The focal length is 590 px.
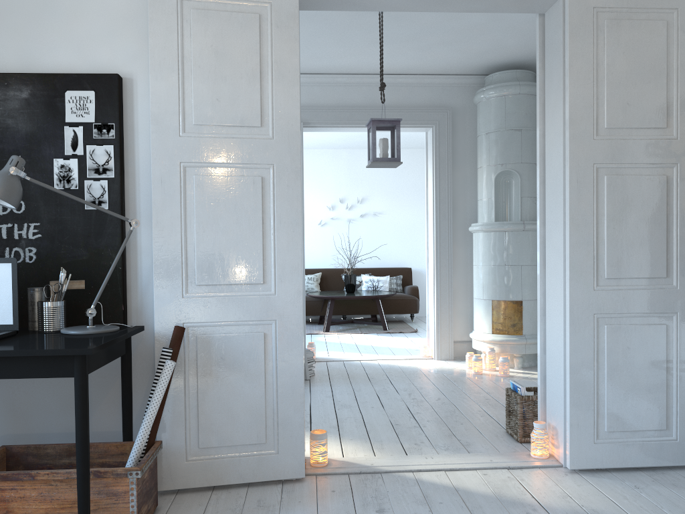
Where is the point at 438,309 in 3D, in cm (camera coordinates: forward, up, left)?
(591, -41, -96)

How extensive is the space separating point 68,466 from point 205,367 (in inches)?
27.0

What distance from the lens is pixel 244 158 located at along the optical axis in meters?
2.70

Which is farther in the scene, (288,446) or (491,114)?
(491,114)

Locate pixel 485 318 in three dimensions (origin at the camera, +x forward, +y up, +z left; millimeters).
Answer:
(5522, -468, -1330)

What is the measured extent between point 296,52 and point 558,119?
4.37 feet

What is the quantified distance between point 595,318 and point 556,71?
1.24 meters

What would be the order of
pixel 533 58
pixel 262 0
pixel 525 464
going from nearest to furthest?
pixel 262 0
pixel 525 464
pixel 533 58

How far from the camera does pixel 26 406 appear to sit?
2779 millimetres

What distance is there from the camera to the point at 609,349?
2853 millimetres

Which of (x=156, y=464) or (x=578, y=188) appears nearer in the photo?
(x=156, y=464)

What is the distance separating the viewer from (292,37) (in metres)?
2.73

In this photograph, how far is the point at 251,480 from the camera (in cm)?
274

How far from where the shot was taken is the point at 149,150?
2785 millimetres

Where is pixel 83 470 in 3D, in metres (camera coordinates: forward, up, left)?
(2.08, -0.71, 0.91)

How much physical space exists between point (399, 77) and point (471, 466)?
4.02 metres

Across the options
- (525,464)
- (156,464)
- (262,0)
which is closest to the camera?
(156,464)

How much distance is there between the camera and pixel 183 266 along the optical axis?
2.65 metres

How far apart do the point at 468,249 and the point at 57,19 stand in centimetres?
424

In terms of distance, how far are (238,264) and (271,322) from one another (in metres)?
0.31

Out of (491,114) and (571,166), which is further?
(491,114)

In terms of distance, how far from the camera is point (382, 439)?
342 cm

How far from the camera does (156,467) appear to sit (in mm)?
2502
